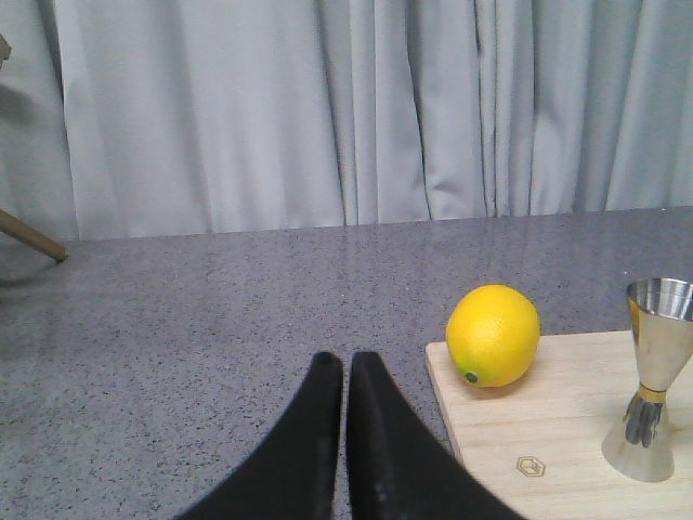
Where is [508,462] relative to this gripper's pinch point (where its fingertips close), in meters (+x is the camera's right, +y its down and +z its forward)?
(0.103, 0.109, 0.225)

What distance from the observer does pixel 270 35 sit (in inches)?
25.70

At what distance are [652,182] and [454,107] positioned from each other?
1.042ft

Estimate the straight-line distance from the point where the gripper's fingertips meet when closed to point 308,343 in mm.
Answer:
391

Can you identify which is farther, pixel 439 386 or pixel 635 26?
pixel 635 26

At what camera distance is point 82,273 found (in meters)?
0.66

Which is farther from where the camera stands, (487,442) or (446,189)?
(446,189)

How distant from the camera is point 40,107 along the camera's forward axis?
67.0 centimetres

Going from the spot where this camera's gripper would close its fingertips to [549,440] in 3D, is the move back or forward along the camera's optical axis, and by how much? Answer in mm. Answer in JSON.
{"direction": "forward", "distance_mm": 240}

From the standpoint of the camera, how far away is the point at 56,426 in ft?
1.36

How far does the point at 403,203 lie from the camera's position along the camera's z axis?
2.477 ft

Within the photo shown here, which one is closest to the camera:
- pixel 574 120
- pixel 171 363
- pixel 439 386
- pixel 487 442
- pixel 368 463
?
pixel 368 463

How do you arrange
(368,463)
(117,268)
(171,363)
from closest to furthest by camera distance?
(368,463)
(171,363)
(117,268)

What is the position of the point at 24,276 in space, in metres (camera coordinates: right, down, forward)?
(-0.392, 0.047, 0.654)

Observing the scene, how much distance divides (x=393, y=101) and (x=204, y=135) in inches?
10.03

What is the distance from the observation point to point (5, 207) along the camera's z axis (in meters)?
0.72

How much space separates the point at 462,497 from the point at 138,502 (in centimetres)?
34.7

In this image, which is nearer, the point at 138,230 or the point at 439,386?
the point at 439,386

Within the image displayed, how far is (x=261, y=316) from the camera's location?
54.7 cm

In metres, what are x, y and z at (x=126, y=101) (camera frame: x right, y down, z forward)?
(-0.276, -0.171, 0.672)

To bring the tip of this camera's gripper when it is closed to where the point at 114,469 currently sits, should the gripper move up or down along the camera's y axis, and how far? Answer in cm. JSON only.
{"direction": "down", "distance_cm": 12.7}

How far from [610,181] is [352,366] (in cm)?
76.8

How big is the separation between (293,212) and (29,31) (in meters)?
0.38

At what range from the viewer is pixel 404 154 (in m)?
0.73

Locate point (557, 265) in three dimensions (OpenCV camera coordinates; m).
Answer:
(0.244, 0.032, 0.624)

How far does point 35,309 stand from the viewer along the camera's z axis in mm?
583

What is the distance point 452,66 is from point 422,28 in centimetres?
6.2
